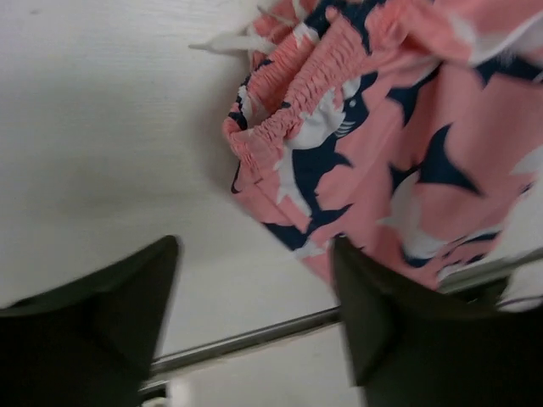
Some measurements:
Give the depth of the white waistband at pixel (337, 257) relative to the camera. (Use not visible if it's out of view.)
not visible
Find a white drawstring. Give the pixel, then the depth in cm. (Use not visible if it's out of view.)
(226, 40), 20.4 cm
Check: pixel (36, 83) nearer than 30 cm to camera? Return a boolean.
True
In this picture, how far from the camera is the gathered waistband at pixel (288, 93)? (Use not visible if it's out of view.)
17.9 cm
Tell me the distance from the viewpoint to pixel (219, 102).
22.1 cm
